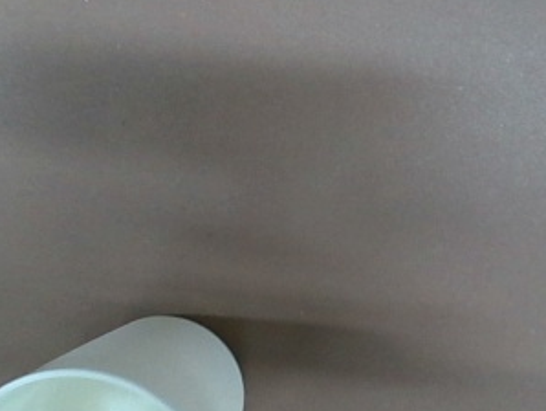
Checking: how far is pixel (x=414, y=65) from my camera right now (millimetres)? Approx. 233 millimetres
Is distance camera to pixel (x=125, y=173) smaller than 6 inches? No
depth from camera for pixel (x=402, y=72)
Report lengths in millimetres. Approx. 234 millimetres
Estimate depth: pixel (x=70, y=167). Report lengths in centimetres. Approx. 25.6 centimetres
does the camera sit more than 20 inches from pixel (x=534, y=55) No
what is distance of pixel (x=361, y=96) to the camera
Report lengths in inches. Approx. 9.3 inches
